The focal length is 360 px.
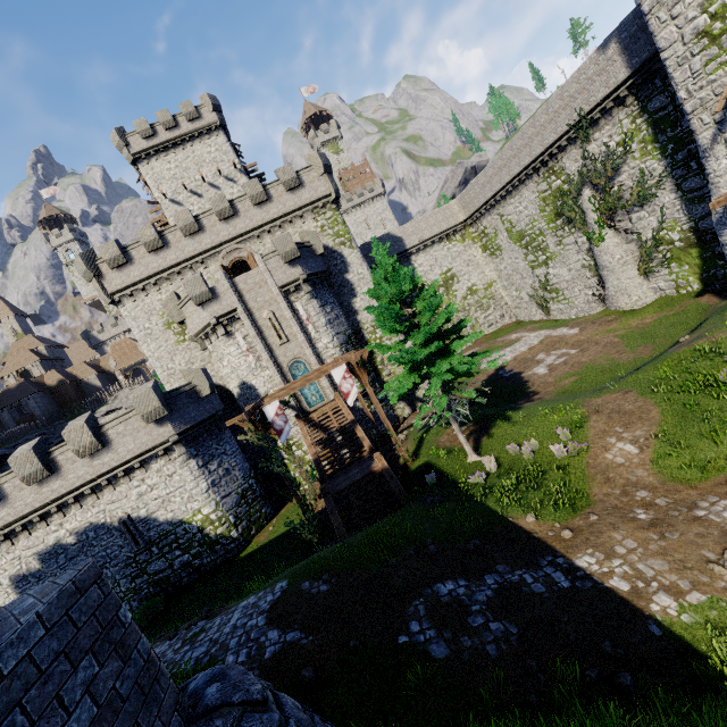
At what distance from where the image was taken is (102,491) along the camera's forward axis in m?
21.7

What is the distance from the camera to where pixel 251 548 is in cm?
2258

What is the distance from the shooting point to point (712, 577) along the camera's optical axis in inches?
316

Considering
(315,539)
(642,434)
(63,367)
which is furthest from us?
(63,367)

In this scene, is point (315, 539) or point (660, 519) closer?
point (660, 519)

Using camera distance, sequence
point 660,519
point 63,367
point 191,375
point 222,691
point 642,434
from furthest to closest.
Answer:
point 63,367, point 191,375, point 642,434, point 660,519, point 222,691

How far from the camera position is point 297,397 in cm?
2759

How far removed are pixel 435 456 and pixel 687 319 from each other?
1733cm

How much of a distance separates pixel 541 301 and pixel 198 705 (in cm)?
4015

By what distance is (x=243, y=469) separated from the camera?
25.2 m

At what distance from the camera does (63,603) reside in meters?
3.04

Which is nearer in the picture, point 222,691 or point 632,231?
point 222,691

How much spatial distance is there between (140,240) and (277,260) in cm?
1111

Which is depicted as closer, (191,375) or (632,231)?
(191,375)

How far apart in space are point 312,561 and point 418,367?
9143 millimetres

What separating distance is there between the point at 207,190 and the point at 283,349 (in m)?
24.6

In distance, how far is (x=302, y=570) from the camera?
1183 centimetres

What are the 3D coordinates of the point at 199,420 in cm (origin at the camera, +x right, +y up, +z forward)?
(-1055, -369, 2336)

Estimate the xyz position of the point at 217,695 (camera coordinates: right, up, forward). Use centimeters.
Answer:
(-157, -357, 391)

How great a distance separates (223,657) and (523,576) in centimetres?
786

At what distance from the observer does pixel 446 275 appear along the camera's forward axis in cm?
4200

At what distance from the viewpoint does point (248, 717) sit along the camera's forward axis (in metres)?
3.84

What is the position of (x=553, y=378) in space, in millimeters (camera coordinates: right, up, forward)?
(12162, -980, 23234)
